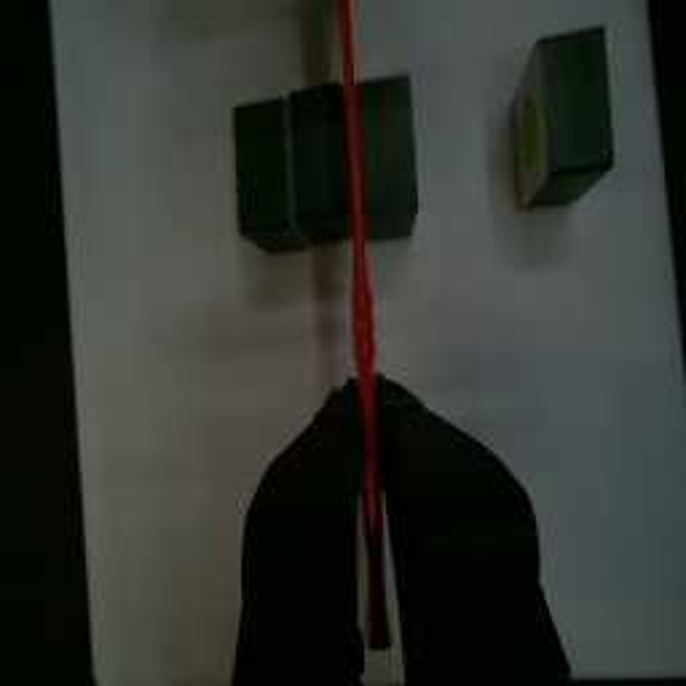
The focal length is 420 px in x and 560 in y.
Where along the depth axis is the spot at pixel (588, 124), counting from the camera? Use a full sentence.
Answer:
The spot at pixel (588, 124) is at a depth of 13.9 centimetres.
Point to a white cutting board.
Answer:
(162, 349)
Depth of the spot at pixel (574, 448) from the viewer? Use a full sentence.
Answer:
The spot at pixel (574, 448) is at a depth of 17.2 centimetres.
